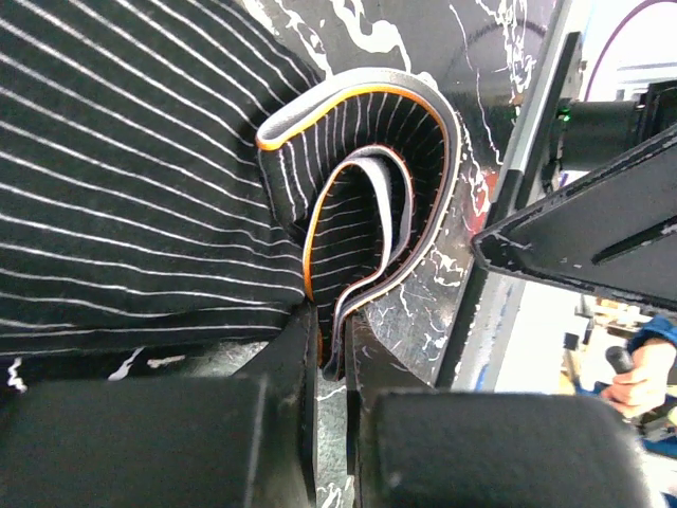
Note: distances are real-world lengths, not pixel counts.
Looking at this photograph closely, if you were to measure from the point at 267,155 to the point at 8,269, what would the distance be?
0.067 m

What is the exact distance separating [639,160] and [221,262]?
0.119m

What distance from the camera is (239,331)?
125 millimetres

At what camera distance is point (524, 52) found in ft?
1.000

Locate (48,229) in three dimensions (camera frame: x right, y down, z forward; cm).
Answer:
(-5.8, -0.6, 8.2)

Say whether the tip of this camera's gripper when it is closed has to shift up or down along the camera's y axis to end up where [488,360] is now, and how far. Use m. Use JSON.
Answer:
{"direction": "down", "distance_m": 0.071}

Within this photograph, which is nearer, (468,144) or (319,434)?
(319,434)

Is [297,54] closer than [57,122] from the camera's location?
No

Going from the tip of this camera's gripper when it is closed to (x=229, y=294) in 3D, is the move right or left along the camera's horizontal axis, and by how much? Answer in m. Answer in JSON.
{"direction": "left", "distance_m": 0.031}

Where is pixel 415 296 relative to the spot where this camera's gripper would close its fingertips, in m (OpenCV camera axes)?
(0.045, 0.003, 0.085)

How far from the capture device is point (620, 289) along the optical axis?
0.120 m

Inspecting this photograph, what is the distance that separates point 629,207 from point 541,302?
1.400 ft

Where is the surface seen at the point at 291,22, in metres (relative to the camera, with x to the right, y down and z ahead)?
(-0.015, -0.074, 0.129)

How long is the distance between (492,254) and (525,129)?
25.8 centimetres

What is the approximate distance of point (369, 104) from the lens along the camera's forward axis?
13.1 cm

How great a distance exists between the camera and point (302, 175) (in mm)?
128

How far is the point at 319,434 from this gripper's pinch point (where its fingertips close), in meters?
0.069

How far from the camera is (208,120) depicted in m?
0.107

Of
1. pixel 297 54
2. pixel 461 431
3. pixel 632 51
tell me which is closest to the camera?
pixel 461 431

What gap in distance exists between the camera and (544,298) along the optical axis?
0.518 m

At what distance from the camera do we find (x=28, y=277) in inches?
3.16

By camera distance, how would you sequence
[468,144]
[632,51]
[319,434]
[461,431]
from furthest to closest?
[632,51] > [468,144] > [319,434] > [461,431]

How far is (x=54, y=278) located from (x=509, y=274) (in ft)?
0.407

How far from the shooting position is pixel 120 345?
9.9 cm

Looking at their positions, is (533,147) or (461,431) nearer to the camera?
(461,431)

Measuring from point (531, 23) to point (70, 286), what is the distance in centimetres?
34.8

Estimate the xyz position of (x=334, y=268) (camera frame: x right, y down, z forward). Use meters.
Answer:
(-0.002, 0.004, 0.140)
